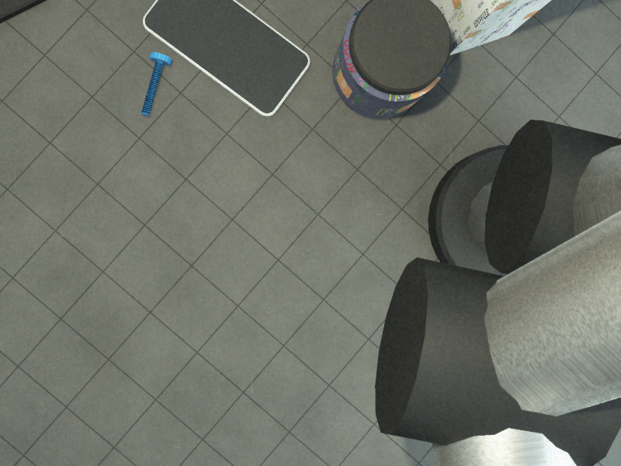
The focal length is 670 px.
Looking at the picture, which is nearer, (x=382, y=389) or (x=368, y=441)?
(x=382, y=389)

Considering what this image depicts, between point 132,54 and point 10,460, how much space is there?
382mm

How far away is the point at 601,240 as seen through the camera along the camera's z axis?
1.004ft

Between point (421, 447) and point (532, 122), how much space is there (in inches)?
13.12

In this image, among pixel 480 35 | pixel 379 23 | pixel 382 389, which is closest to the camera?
pixel 382 389

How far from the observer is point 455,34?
60.0cm

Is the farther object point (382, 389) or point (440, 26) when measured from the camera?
point (440, 26)

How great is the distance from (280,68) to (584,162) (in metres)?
0.305

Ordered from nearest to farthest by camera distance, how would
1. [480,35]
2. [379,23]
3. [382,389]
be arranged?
[382,389], [379,23], [480,35]

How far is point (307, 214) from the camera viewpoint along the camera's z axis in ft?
2.049

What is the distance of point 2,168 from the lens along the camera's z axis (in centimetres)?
60.3

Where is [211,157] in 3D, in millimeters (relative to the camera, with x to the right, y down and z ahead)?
(-91, -70, 618)

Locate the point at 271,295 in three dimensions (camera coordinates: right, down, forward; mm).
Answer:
(-36, 58, 621)

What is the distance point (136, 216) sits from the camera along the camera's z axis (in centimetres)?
61.2

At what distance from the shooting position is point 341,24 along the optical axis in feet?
2.066

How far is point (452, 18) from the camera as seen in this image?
593 mm

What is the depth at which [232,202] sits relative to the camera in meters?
0.619

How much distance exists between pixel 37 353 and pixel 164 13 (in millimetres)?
328

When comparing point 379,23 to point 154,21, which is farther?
point 154,21

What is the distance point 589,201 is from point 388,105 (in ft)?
0.728

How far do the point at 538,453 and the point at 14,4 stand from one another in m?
0.554

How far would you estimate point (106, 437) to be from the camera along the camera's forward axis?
1.991 feet

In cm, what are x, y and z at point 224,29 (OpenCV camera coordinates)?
(-7.9, -18.6, 61.3)
